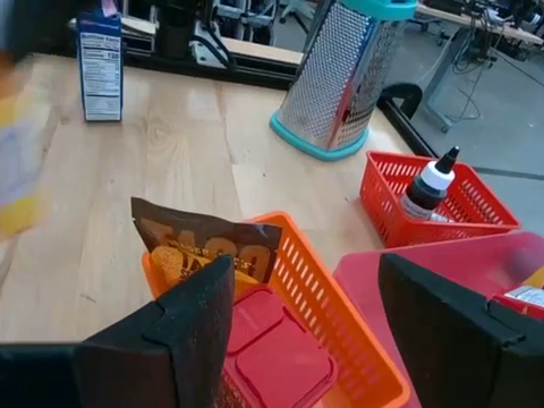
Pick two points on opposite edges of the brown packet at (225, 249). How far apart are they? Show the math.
True size: about 7.7 cm
Edge pixels: (139, 232), (274, 260)
Size in pixels = sqrt((274 - 139)^2 + (260 - 232)^2) = 138 px
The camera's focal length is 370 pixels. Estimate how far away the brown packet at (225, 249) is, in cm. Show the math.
Distance = focal length * true size / size in pixels = 370 * 7.7 / 138 = 20.6 cm
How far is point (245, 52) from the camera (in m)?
0.654
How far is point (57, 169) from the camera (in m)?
0.349
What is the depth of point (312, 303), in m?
0.272
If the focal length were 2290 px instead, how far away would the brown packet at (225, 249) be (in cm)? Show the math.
Distance = focal length * true size / size in pixels = 2290 * 7.7 / 138 = 127.8 cm
